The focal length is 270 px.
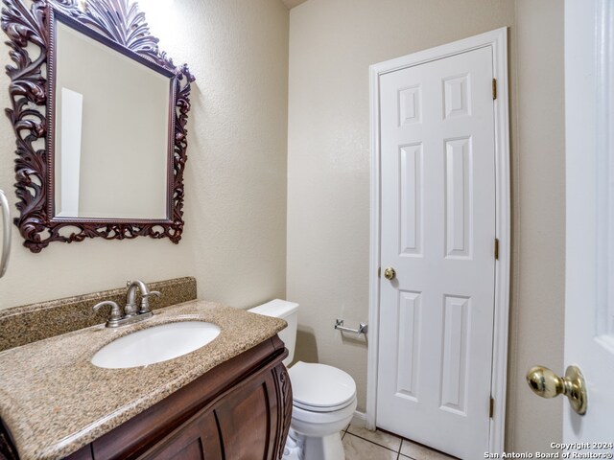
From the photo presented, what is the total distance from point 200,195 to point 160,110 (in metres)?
0.40

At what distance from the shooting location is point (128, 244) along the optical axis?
1.05m

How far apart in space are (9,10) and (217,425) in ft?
4.18

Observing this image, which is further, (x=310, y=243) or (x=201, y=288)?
(x=310, y=243)

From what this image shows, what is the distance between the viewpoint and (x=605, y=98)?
37cm

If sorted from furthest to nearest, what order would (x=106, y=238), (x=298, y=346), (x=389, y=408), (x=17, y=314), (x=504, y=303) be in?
(x=298, y=346) > (x=389, y=408) > (x=504, y=303) > (x=106, y=238) > (x=17, y=314)

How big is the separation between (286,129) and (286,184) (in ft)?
1.28

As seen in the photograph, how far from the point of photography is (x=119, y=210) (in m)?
1.02

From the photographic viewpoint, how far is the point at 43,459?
389 millimetres

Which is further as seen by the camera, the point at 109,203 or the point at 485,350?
the point at 485,350

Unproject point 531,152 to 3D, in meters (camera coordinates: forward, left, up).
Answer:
(1.20, -1.00, 0.34)

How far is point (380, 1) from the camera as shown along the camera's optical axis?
1.62 metres

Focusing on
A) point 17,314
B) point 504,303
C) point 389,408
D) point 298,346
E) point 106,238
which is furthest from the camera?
point 298,346

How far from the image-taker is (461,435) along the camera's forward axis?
54.2 inches

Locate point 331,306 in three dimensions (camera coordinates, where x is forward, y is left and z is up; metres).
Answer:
(1.76, -0.16, -0.50)

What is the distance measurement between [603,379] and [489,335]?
1.12 meters

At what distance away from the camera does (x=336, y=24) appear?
175 cm

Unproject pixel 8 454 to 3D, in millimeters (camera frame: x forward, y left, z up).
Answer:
(519, 576, -433)

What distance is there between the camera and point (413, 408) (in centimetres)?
149

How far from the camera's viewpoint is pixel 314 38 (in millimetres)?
1848

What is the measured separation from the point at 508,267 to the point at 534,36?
3.27ft

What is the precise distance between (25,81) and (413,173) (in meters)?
1.58

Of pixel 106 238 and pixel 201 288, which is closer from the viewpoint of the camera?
pixel 106 238
